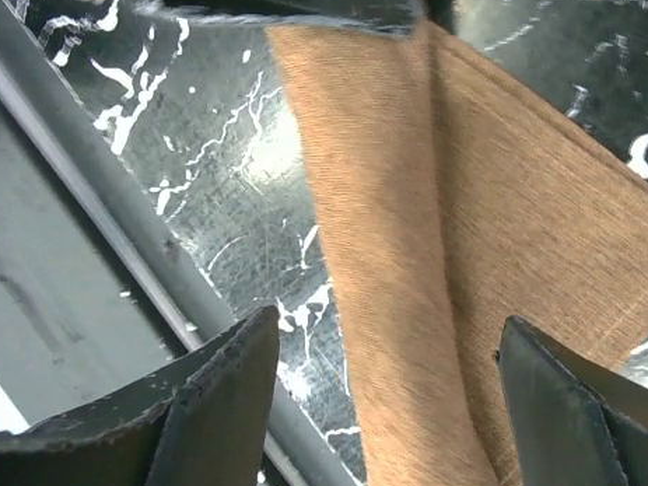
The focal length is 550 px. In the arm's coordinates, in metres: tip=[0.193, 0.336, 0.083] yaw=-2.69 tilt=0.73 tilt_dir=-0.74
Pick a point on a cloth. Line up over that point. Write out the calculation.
Cloth: at (472, 209)
Where the gripper would land: (420, 289)
Offset right in the picture ≈ 0.011 m
Offset up in the picture ≈ 0.023 m
Picture right, in the arm's axes = (cos(yaw), sin(yaw)) = (cos(-2.69), sin(-2.69)) = (-0.900, -0.436)
Picture up, in the arm's axes = (-sin(yaw), cos(yaw)) = (0.436, -0.900)
Move = offset right × picture right + offset up × picture up = 0.011 × (-0.900, -0.436) + 0.023 × (0.436, -0.900) = (0.000, -0.025) m
New position = tip + move = (0.193, 0.336) + (0.000, -0.025) = (0.193, 0.311) m
Distance to move = √(0.000² + (-0.025)²) = 0.025 m
Lined up already (within 0.02 m)? 0.025 ≥ 0.02, so no
